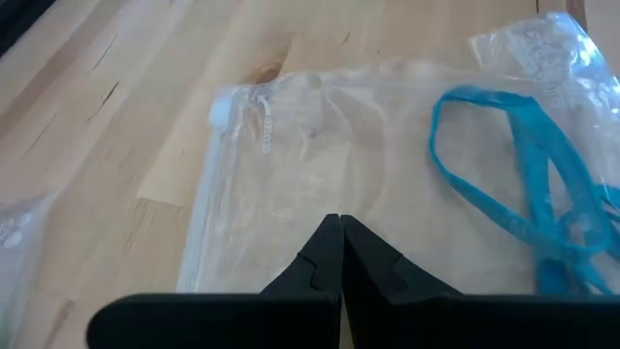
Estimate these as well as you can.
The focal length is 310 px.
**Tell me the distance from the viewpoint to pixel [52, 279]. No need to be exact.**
Pixel [52, 279] sits about 5in away.

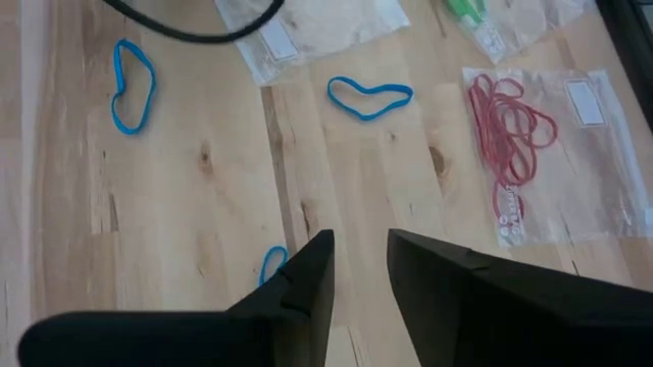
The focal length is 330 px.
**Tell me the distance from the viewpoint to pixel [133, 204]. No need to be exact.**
Pixel [133, 204] sits about 9in away.

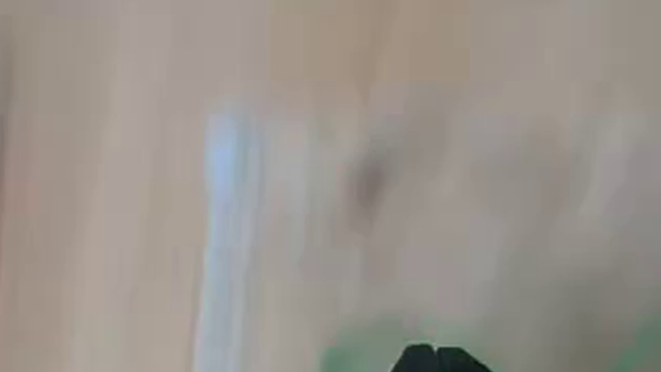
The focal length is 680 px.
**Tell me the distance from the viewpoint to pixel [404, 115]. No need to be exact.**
Pixel [404, 115] sits about 7in away.

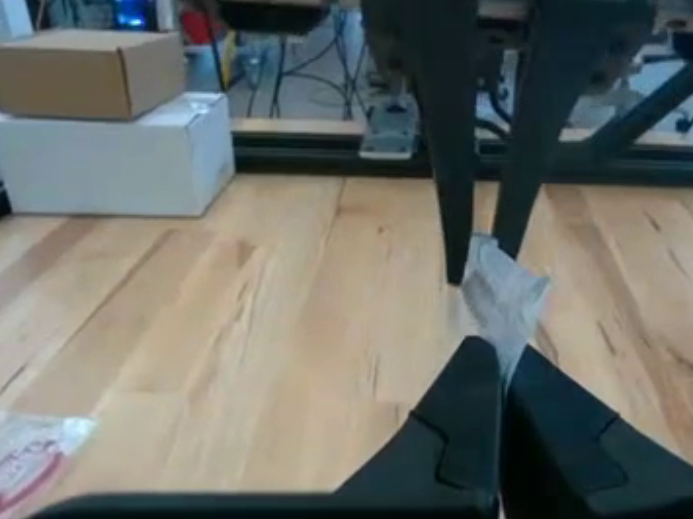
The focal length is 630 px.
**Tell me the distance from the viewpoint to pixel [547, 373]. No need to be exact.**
Pixel [547, 373] sits about 3in away.

